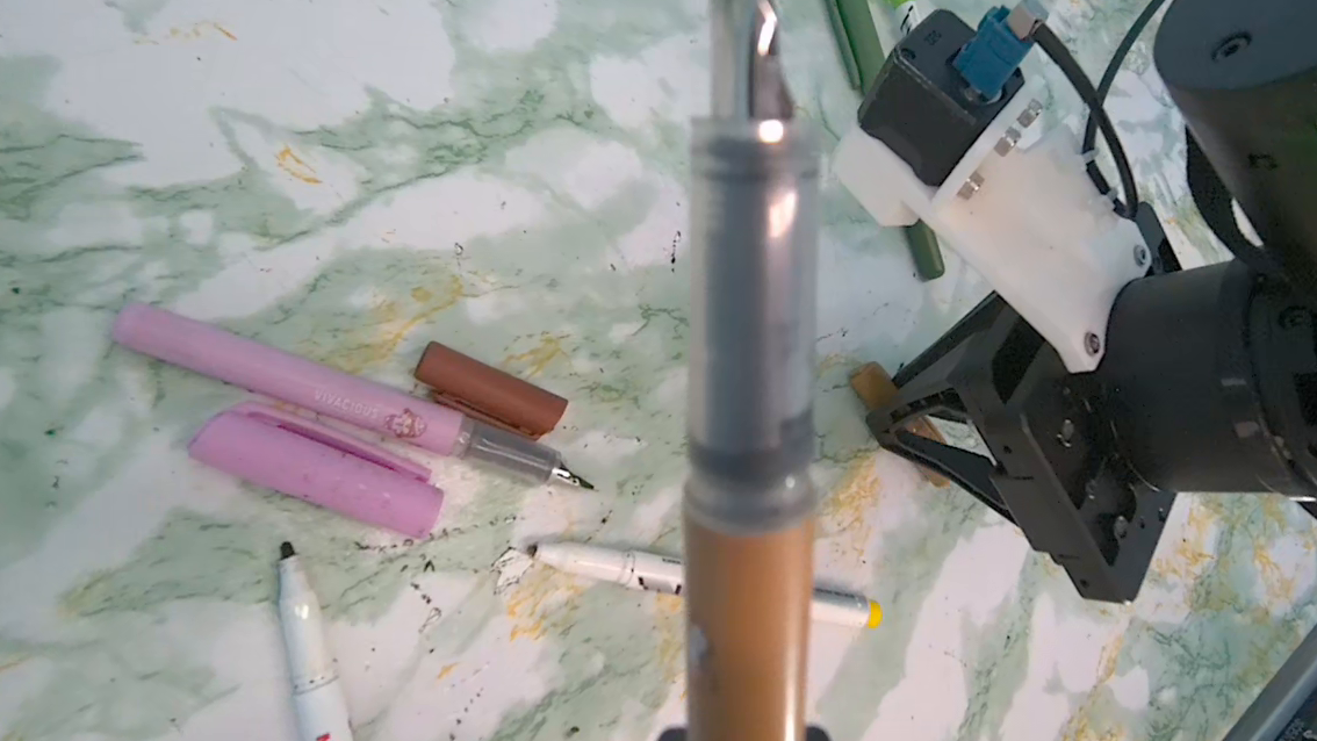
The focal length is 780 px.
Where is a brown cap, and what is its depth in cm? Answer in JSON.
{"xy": [491, 393], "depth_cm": 21.8}
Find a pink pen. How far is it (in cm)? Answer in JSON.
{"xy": [297, 385], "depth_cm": 19.3}
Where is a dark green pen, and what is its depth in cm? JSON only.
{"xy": [854, 22], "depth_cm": 34.1}
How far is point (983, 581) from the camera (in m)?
0.321
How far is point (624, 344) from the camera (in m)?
0.256
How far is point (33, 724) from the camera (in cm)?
16.1
